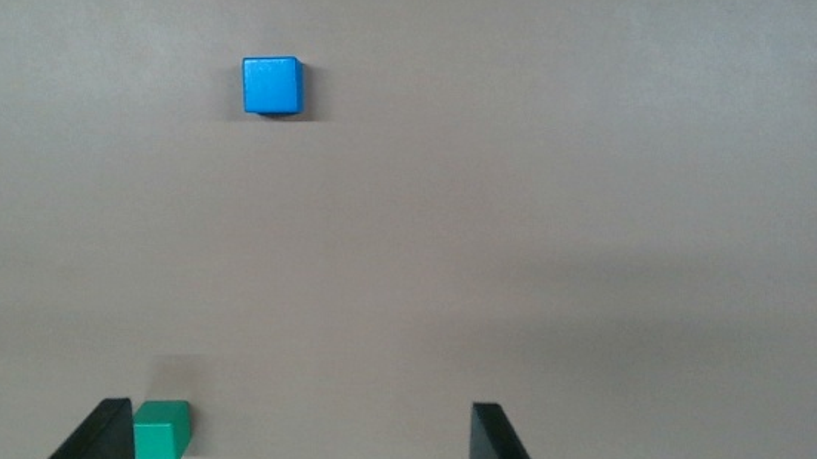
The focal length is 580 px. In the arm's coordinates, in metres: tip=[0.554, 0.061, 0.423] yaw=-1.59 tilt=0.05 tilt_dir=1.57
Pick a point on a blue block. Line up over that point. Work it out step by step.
Blue block: pixel (272, 79)
Spot straight below the gripper: (354, 217)
Offset right in the image ~ -0.071 m
Offset up in the image ~ 0.135 m
Image right, in the arm's axes = (cos(yaw), sin(yaw)) = (cos(-1.59), sin(-1.59)) = (-0.019, -1.000)
Image up, in the arm's axes = (-sin(yaw), cos(yaw)) = (1.000, -0.019)
Move = offset right * image right + offset up * image up = -0.071 * (-0.019, -1.000) + 0.135 * (1.000, -0.019) = (0.136, 0.068) m
Goal = tip + move = (0.554, 0.061) + (0.136, 0.068) = (0.690, 0.129) m
Distance to move = sqrt(0.136**2 + 0.068**2) = 0.152 m
Already lined up (within 0.02 m)? 0.152 >= 0.02, so no
